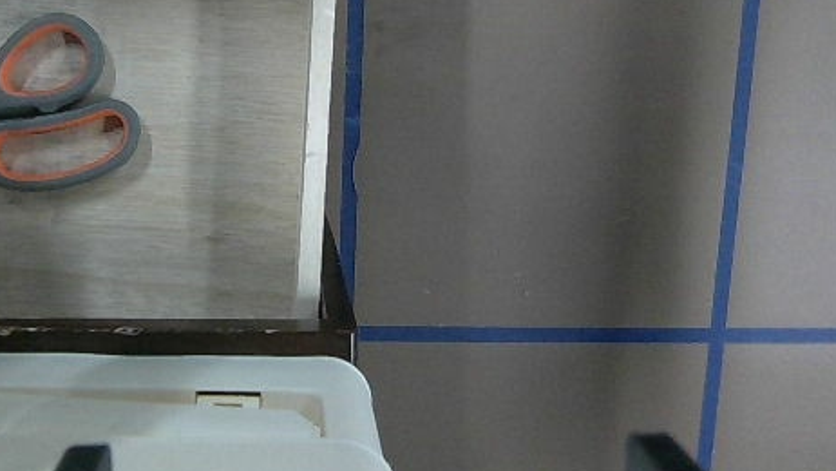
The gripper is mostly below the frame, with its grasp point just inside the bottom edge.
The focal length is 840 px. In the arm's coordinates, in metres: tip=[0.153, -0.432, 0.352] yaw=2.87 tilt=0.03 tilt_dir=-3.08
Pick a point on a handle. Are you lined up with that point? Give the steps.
Handle: at (46, 153)
Going straight down, the gripper lands at: (320, 247)
Gap right in the picture ≈ -0.124 m
Gap up in the picture ≈ 0.039 m
Picture right, in the arm's axes = (cos(yaw), sin(yaw)) = (cos(2.87), sin(2.87)) = (-0.963, 0.268)
Picture up, in the arm's axes = (-sin(yaw), cos(yaw)) = (-0.268, -0.963)
Move = gap right × picture right + gap up × picture up = -0.124 × (-0.963, 0.268) + 0.039 × (-0.268, -0.963) = (0.109, -0.071) m
Goal = tip + move = (0.153, -0.432) + (0.109, -0.071) = (0.262, -0.503) m
Length of the move = √(0.109² + (-0.071)²) = 0.130 m
Lined up (within 0.02 m)? 0.130 ≥ 0.02, so no
